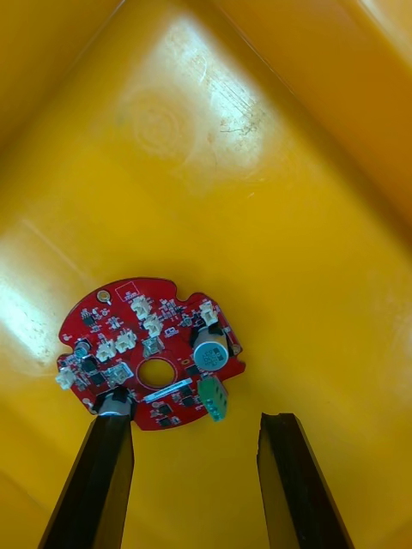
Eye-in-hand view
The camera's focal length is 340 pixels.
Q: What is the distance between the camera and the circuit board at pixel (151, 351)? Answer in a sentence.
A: The z-distance from the camera to the circuit board at pixel (151, 351) is 16.9 centimetres.
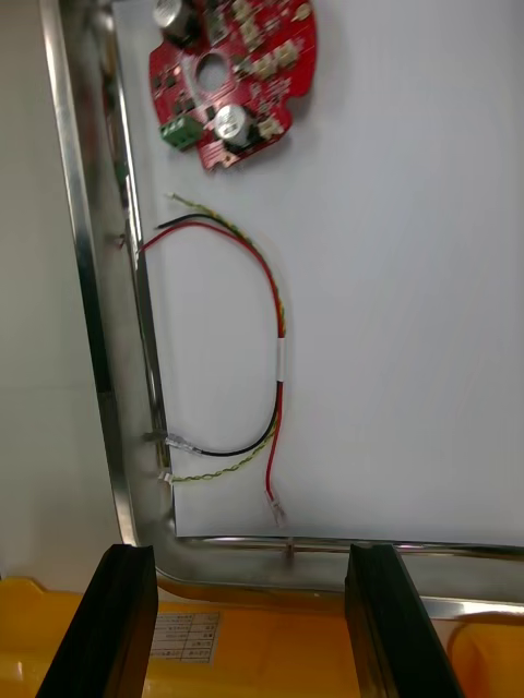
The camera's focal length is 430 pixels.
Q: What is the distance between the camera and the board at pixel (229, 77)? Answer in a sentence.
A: The z-distance from the camera to the board at pixel (229, 77) is 20.7 centimetres.
